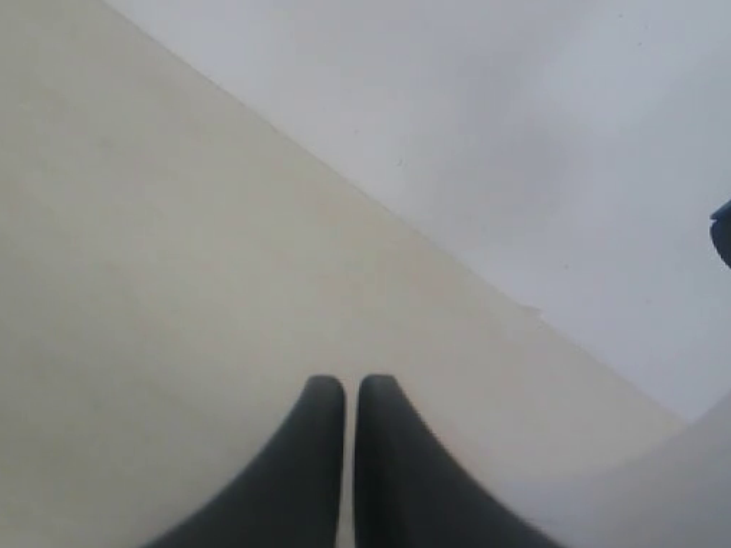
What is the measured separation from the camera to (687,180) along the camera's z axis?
0.676 metres

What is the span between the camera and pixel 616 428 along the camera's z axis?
70.4 cm

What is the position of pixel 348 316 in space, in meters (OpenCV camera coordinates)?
(-0.013, 0.031, 0.523)

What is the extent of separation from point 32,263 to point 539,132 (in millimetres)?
462

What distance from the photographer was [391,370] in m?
0.507

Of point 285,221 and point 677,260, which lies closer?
point 285,221

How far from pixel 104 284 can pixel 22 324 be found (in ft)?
0.189

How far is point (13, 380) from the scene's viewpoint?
1.002 ft

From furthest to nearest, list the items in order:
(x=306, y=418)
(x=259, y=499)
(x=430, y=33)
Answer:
(x=430, y=33) > (x=306, y=418) > (x=259, y=499)

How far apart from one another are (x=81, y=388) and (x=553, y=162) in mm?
491

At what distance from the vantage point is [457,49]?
2.021 ft

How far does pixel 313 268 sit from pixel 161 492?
25.1cm

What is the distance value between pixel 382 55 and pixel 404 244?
17.7 centimetres

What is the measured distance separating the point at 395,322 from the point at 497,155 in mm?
213

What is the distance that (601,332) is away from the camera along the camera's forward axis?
31.03 inches

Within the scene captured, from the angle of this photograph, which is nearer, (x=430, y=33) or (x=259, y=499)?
(x=259, y=499)

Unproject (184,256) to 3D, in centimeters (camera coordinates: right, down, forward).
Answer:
(-11.4, -1.1, 44.3)

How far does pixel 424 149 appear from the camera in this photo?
0.674 metres

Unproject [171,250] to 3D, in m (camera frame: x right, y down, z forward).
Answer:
(-0.121, -0.015, 0.439)

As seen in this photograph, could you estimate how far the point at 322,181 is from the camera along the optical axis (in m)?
0.662

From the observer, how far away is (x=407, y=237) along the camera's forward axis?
69.9cm

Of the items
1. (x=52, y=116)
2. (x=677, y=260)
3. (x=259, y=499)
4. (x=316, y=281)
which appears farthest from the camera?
(x=677, y=260)
